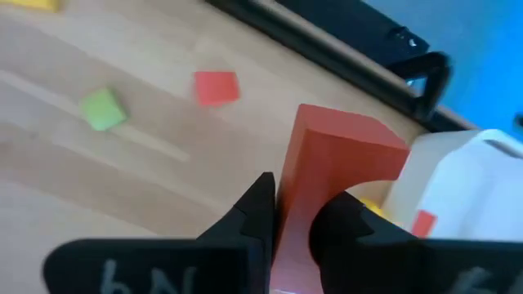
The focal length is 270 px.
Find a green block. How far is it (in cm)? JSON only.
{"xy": [104, 113], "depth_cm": 25.7}
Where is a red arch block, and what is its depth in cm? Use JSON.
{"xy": [346, 152], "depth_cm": 7.0}
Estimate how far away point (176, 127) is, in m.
0.279
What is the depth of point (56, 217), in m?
0.263
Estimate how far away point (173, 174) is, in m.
0.282
